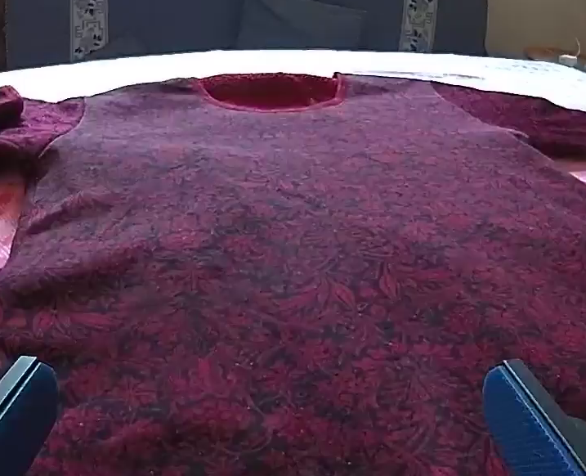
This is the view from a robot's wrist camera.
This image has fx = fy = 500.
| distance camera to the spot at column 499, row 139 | 41.3 centimetres |
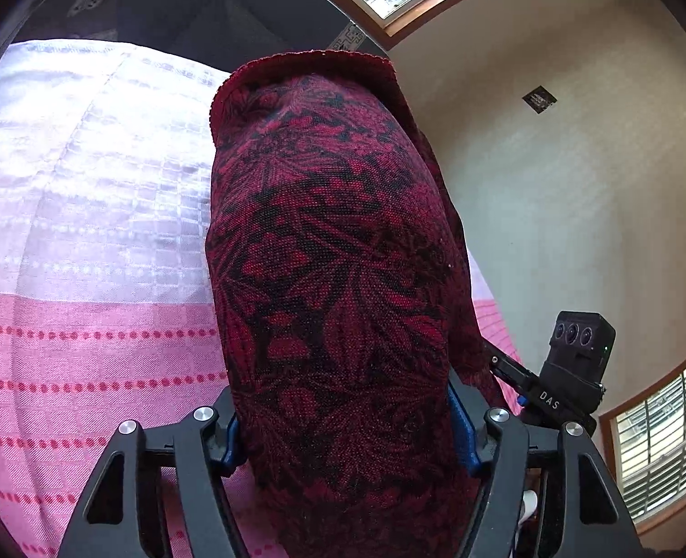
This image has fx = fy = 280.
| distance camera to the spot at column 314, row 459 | 6.3 centimetres |
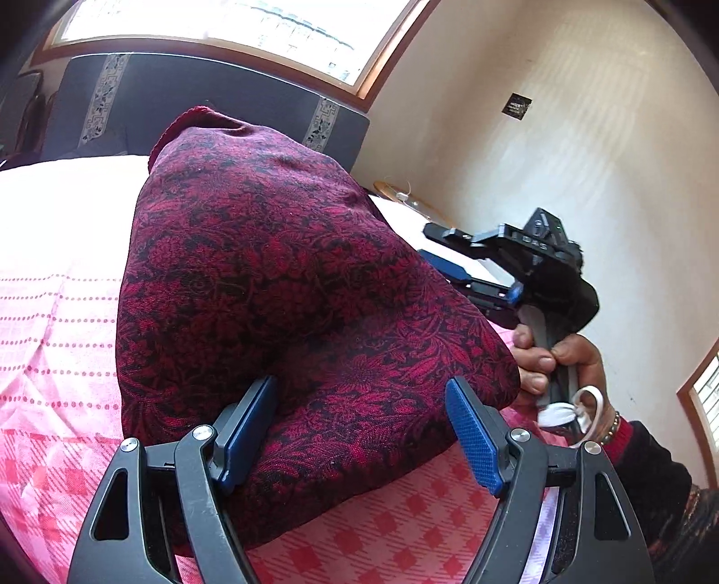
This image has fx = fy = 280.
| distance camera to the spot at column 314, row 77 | 100.8 centimetres |
